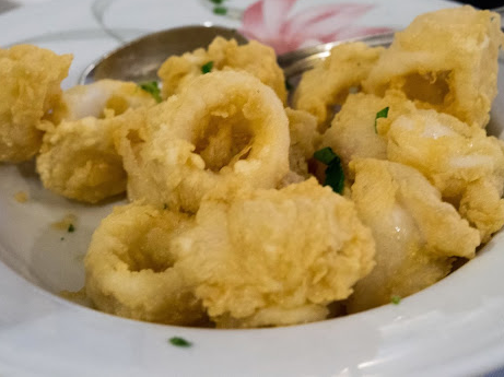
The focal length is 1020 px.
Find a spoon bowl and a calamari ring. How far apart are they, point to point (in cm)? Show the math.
Spoon bowl: at (155, 51), depth ≈ 35.6 cm
Calamari ring: at (274, 255), depth ≈ 23.2 cm
Offset across the image ≈ 6.9 cm
Depth offset = 35.6 - 23.2 = 12.4 cm
Straight-line distance = sqrt(offset across the image^2 + depth offset^2) = sqrt(6.9^2 + 12.4^2) = 14.2 cm
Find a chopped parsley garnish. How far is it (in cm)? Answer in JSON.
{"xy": [331, 168], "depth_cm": 28.6}
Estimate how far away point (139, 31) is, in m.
0.357
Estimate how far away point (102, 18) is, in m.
0.360
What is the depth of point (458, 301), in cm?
23.4
